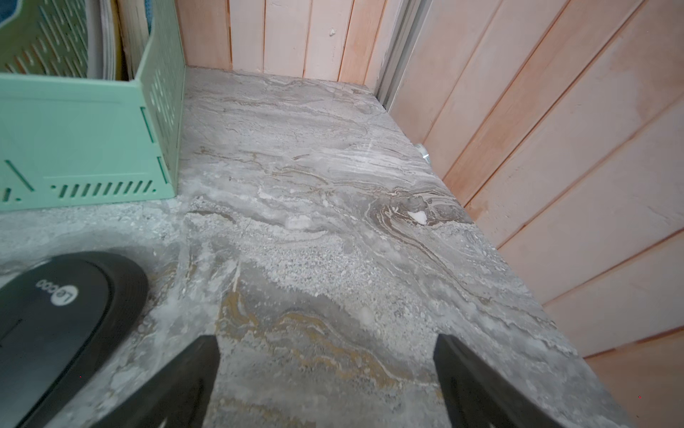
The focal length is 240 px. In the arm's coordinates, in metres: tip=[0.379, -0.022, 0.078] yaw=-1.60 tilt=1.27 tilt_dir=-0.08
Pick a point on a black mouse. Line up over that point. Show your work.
Black mouse: at (72, 304)
Where the gripper would land: (309, 389)
Offset right in the picture ≈ -0.126 m
Offset up in the picture ≈ 0.021 m
Picture right, in the arm's axes = (cos(yaw), sin(yaw)) = (cos(-1.60), sin(-1.60)) = (-0.029, -1.000)
Picture up, in the arm's axes = (-sin(yaw), cos(yaw)) = (1.000, -0.029)
Move = offset right × picture right + offset up × picture up = -0.126 × (-0.029, -1.000) + 0.021 × (1.000, -0.029) = (0.025, 0.125) m
New position = tip + move = (0.379, -0.022) + (0.025, 0.125) = (0.404, 0.103) m
Distance to move = √(0.025² + 0.125²) = 0.127 m
Lined up before the move (within 0.02 m)? 0.127 ≥ 0.02, so no
